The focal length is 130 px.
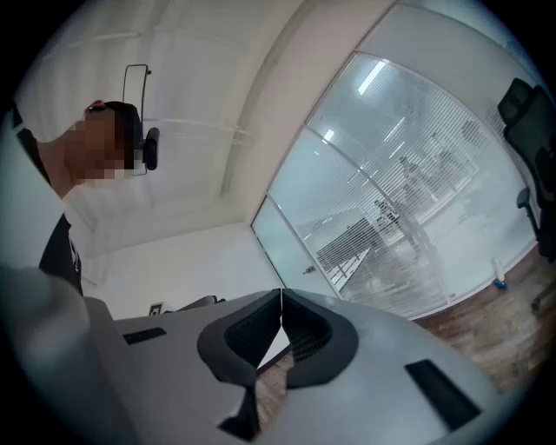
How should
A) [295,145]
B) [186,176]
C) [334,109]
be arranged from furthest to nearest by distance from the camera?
[186,176] > [295,145] > [334,109]

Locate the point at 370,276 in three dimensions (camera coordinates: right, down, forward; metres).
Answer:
(0.851, 0.502, 1.052)

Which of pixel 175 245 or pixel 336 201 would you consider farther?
pixel 175 245

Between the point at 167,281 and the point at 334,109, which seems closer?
the point at 334,109

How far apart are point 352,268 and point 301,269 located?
0.694 metres

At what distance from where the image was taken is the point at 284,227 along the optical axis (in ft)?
5.867

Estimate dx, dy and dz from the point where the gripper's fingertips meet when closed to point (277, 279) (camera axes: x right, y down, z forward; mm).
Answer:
(-39, 885, 2005)

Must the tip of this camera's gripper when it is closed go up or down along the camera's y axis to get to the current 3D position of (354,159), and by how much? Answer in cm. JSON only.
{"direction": "up", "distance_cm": 59.2}

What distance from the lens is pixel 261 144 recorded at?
1.766m

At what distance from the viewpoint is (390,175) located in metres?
0.780

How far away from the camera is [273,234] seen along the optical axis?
2.013 m

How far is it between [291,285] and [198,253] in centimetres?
157.5

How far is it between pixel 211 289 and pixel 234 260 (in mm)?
588

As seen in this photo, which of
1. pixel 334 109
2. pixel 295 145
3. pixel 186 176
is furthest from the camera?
pixel 186 176

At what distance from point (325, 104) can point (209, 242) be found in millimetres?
2461

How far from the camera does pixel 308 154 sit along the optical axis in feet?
4.169

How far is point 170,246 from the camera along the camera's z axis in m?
1.789

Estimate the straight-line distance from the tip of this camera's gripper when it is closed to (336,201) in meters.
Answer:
1.221

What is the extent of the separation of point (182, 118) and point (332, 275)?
274.1cm

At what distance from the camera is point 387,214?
857 mm

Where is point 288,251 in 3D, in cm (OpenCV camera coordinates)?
(12.1, 39.4, 182.4)

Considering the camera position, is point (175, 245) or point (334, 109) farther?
point (175, 245)

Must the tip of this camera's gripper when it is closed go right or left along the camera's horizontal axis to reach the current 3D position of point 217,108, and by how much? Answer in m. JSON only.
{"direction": "left", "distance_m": 0.856}

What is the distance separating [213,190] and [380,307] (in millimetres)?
3236

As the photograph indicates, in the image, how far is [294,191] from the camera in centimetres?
152.7

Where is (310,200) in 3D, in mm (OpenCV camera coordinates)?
(327, -251, 1386)

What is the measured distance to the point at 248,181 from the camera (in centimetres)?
218.5
